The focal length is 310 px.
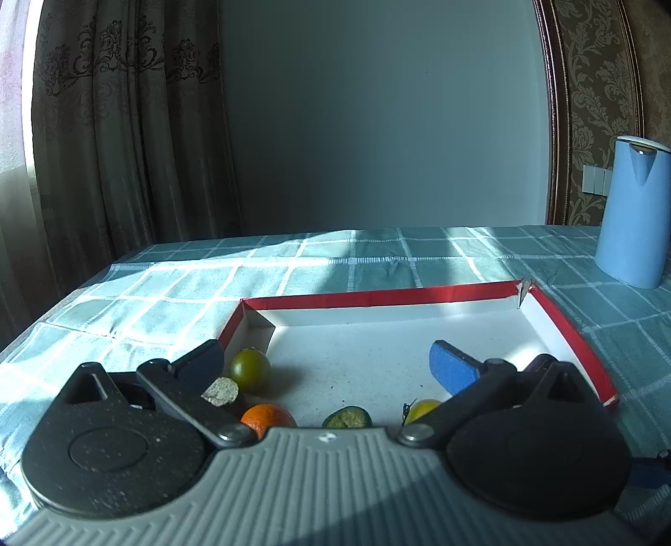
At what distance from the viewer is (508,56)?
74.9 cm

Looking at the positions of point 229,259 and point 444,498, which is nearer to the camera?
point 444,498

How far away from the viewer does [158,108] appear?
816 millimetres

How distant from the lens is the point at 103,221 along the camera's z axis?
73.9cm

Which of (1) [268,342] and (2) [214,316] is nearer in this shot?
(1) [268,342]

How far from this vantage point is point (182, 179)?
3.487 ft

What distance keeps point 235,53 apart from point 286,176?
1.977ft

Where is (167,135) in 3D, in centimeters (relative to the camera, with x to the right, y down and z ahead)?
(-52.8, -42.9, 87.3)

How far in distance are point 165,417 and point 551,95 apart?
1105mm

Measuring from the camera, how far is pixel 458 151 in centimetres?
96.6

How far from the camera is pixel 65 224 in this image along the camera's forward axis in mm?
658

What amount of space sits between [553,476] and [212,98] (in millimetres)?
1416

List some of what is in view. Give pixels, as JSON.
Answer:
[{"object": "blue jug", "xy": [633, 214]}]

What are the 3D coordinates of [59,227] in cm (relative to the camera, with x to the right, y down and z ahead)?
(-74.1, -10.8, 62.3)

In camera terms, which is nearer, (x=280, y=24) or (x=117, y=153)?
(x=117, y=153)

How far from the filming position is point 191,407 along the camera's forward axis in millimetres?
69

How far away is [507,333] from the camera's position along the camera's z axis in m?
0.276

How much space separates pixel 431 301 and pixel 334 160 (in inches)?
36.33
